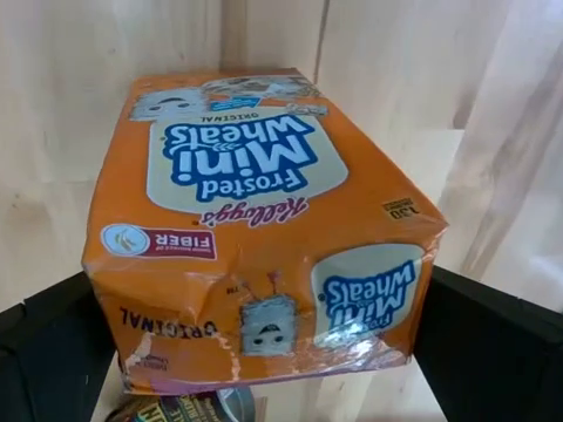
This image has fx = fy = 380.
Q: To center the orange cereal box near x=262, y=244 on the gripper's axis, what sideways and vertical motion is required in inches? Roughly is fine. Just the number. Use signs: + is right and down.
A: (0, -1)
